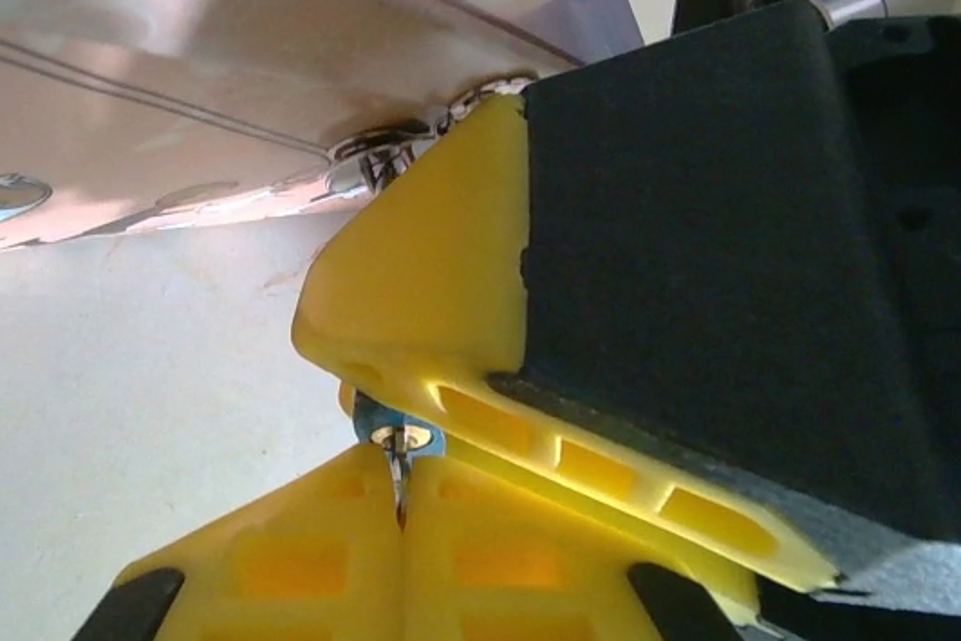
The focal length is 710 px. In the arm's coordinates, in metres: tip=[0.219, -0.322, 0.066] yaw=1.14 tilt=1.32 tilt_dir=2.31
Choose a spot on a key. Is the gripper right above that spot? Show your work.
Key: pixel (400, 484)
Spot straight below the gripper: (139, 544)
Offset right in the image ≈ -0.013 m, after correcting for the viewing angle (in raw pixels, the point is right of the landing spot)
Offset up in the image ≈ -0.004 m
Image right, in the arm's axes = (cos(yaw), sin(yaw)) = (cos(1.14), sin(1.14)) = (0.418, 0.909)
Image up, in the arm's axes = (-sin(yaw), cos(yaw)) = (-0.909, 0.418)
Move = offset right × image right + offset up × image up = -0.013 × (0.418, 0.909) + (-0.004) × (-0.909, 0.418) = (-0.002, -0.013) m
Goal = tip + move = (0.219, -0.322) + (-0.002, -0.013) = (0.217, -0.335) m
Length of the move = √((-0.002)² + (-0.013)²) = 0.013 m
Lined up (within 0.02 m)? 0.013 < 0.02, so yes
